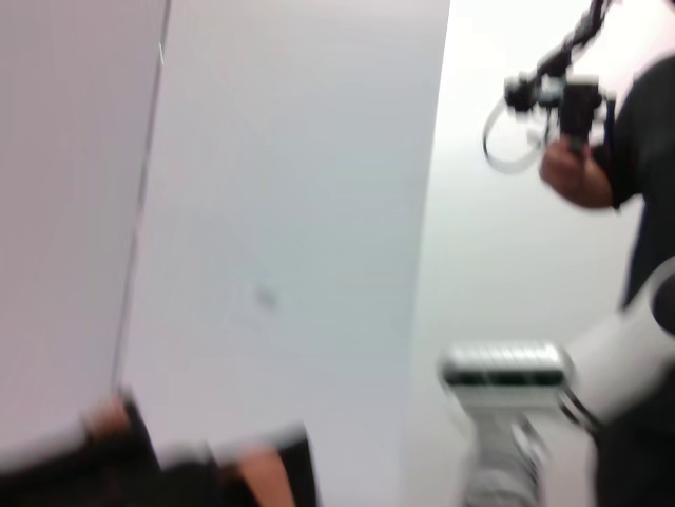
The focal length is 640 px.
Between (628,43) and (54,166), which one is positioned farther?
(628,43)

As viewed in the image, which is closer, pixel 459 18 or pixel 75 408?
pixel 75 408

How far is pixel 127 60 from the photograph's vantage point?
0.838 m

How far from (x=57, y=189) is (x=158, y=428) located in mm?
368

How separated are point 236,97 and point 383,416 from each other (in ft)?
1.596

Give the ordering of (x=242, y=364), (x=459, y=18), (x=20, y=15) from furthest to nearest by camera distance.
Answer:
1. (x=459, y=18)
2. (x=242, y=364)
3. (x=20, y=15)

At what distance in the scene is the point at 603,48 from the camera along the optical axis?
1.553m

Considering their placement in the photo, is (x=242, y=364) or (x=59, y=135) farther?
(x=242, y=364)

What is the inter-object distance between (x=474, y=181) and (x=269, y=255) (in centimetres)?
88.3

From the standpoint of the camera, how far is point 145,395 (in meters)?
0.915

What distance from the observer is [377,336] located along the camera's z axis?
88.7 cm

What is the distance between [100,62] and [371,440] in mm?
595

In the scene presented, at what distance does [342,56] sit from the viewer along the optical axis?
0.892 metres

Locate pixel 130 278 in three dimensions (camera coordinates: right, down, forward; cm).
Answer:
(-28.1, 3.1, 90.6)

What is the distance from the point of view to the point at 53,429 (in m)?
0.774

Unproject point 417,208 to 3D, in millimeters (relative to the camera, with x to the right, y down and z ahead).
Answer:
(120, -66, 888)

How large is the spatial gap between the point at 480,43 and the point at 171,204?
0.891 m

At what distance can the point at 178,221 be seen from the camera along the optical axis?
3.025 feet

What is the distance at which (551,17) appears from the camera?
4.785ft

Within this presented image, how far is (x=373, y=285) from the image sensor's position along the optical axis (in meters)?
0.890

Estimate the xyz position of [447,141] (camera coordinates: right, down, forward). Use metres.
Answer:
(0.284, -0.280, 1.562)

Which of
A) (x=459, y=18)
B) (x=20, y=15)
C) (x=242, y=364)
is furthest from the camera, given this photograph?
(x=459, y=18)

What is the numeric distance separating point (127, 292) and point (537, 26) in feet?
3.575
